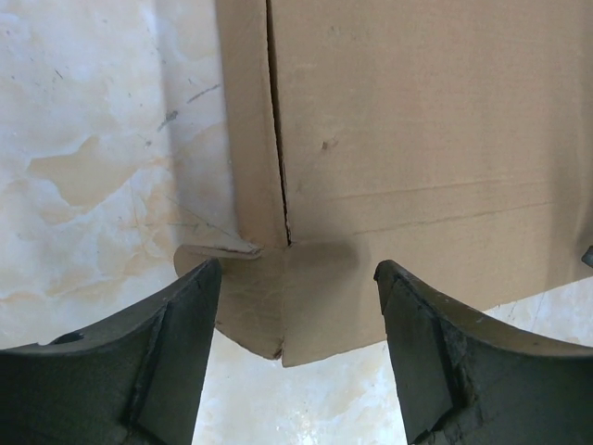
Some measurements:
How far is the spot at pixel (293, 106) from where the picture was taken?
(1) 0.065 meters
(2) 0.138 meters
2

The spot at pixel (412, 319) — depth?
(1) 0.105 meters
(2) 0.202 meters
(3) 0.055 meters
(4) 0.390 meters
1

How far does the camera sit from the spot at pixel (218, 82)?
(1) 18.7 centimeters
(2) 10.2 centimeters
1

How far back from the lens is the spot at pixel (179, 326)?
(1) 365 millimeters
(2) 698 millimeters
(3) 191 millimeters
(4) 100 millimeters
4

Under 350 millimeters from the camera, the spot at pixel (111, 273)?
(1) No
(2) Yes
2

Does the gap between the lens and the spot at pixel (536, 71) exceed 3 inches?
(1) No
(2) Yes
2

